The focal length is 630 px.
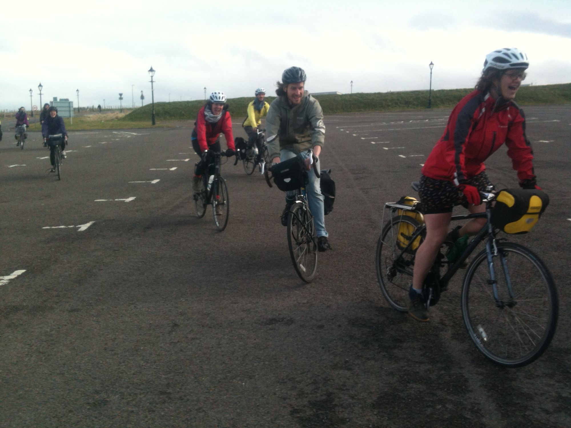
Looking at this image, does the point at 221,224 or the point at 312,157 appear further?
the point at 221,224

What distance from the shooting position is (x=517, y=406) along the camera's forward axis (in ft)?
11.1

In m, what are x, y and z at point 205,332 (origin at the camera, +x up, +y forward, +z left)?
(-0.89, 4.74, 0.61)

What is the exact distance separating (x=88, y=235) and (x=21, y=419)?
17.8ft

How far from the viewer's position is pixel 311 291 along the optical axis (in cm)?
575

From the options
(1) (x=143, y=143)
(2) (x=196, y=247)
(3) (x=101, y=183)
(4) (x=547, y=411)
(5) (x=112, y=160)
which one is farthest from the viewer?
(1) (x=143, y=143)

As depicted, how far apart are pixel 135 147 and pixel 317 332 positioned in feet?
79.2

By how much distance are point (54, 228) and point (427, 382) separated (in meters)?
7.02

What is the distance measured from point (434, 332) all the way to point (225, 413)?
1820 millimetres

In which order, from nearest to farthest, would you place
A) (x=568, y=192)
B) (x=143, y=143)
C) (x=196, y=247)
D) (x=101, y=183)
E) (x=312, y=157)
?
(x=312, y=157) → (x=196, y=247) → (x=568, y=192) → (x=101, y=183) → (x=143, y=143)

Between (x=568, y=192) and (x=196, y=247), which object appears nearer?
(x=196, y=247)

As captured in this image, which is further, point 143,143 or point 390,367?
point 143,143

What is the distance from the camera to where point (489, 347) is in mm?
4023

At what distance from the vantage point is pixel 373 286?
583 centimetres

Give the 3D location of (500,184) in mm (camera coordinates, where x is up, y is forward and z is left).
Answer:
(600, 12625, -4332)

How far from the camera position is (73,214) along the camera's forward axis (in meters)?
10.5

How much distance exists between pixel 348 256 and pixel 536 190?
3.33 meters

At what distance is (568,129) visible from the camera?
27969 millimetres

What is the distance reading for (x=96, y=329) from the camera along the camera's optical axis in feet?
16.0

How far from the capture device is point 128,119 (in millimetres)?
79375

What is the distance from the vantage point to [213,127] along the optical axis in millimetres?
9438

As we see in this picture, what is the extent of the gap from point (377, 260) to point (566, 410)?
2.23 meters

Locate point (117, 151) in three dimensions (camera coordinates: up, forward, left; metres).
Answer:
(2.57, 25.77, 6.88)
